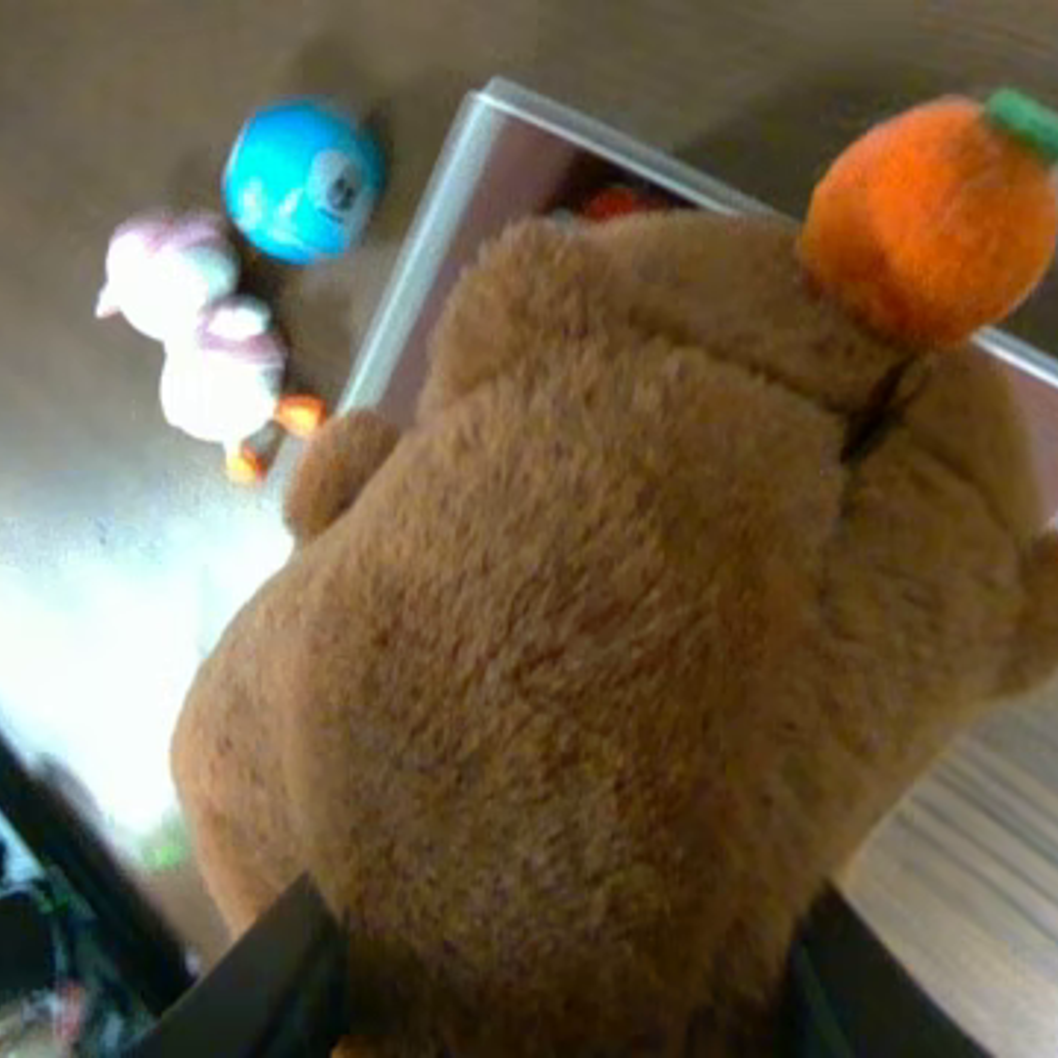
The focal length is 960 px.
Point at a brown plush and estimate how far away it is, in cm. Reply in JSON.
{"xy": [650, 606], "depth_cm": 7.6}
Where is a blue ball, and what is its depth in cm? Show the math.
Location: (307, 157)
Edge pixels: (267, 250), (336, 110)
Apparent size = sqrt((336 - 267)**2 + (250 - 110)**2) = 156 px
Actual size ~ 6.2 cm
Depth = focal length * actual size / apparent size = 960 * 6.2 / 156 = 38.2 cm
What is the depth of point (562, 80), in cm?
36.4
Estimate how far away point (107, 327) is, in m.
0.533
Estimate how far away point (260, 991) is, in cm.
6.3
